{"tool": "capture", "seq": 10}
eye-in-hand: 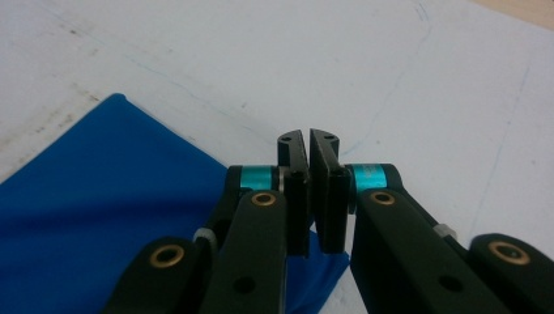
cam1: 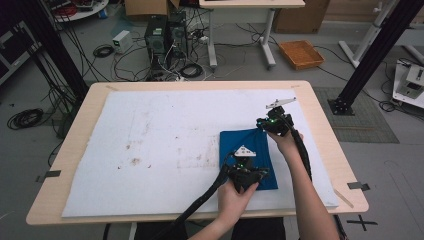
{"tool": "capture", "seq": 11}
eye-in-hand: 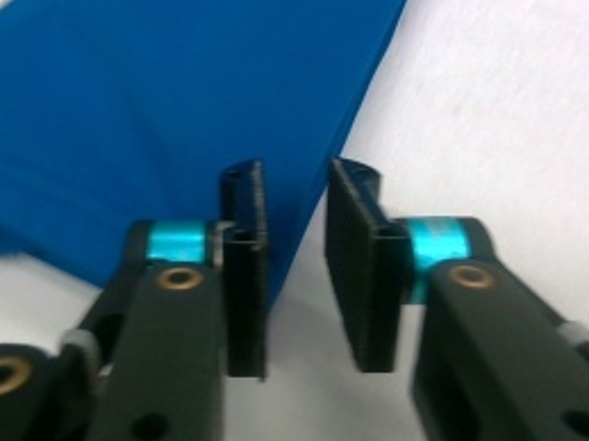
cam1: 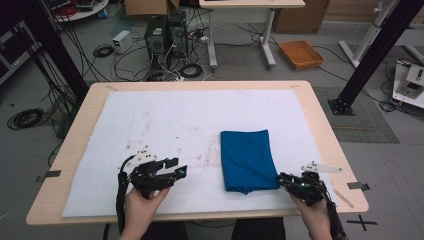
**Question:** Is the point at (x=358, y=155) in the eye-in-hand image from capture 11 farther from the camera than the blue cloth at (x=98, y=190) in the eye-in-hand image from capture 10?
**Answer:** No.

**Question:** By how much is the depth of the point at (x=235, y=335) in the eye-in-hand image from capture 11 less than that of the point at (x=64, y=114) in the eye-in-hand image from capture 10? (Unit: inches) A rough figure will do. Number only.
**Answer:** 4

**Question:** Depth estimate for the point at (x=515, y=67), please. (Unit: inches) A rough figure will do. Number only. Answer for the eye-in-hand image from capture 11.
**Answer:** 6

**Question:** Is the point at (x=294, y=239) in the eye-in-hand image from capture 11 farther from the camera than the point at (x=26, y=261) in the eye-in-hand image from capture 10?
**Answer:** No.

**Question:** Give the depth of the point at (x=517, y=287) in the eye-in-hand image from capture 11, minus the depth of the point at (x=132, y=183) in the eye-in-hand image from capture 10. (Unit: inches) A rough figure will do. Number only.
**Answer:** -3

